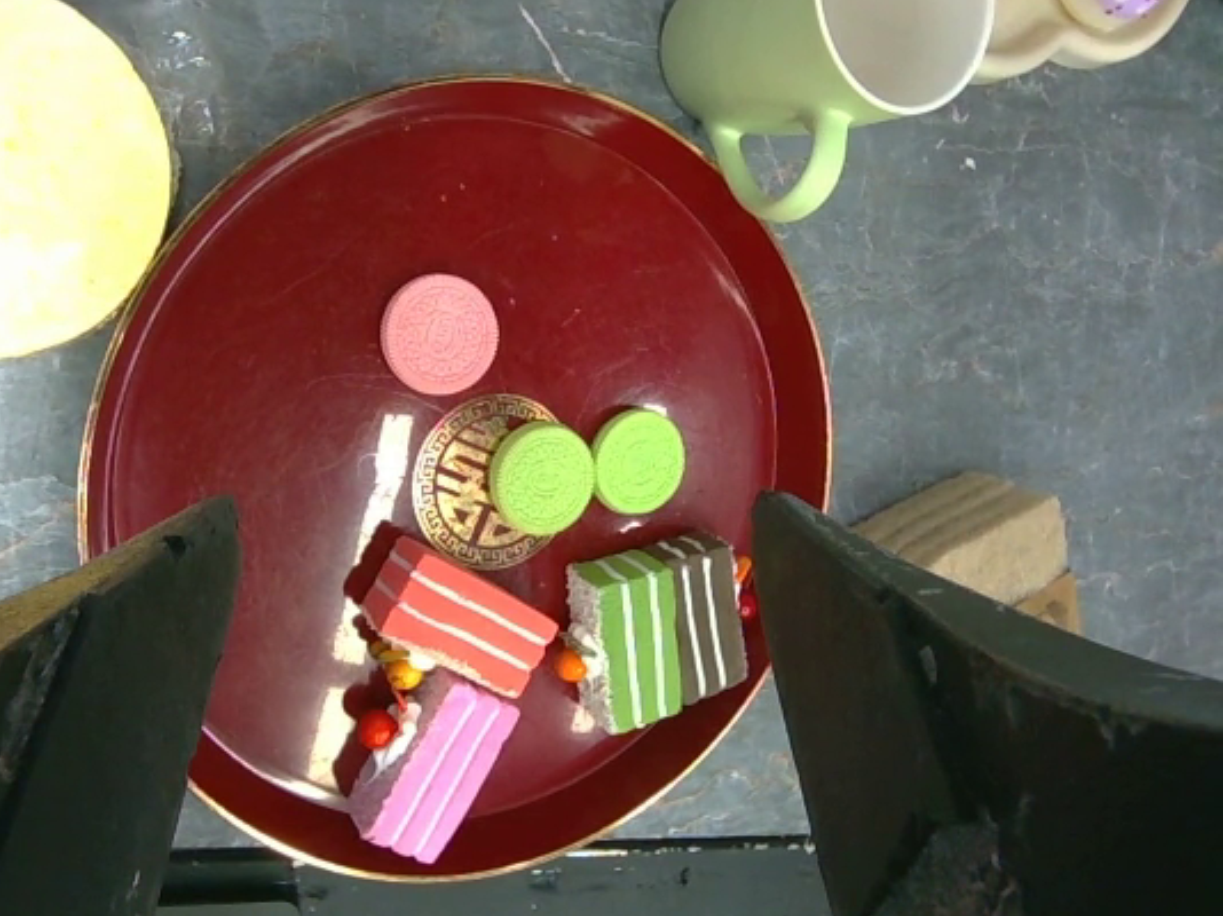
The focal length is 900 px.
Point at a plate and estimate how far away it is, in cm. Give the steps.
Position in the image: (640, 291)
Opposite edges: (303, 128), (626, 814)
Span in pixels = sqrt((626 - 303)^2 + (814 - 128)^2) = 758 px
True span: about 29.8 cm
Depth = focal length * true span / span in pixels = 900 * 29.8 / 758 = 35.4 cm
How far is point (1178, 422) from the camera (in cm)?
54.9
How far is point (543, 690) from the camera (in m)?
0.374
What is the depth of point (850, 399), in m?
0.435
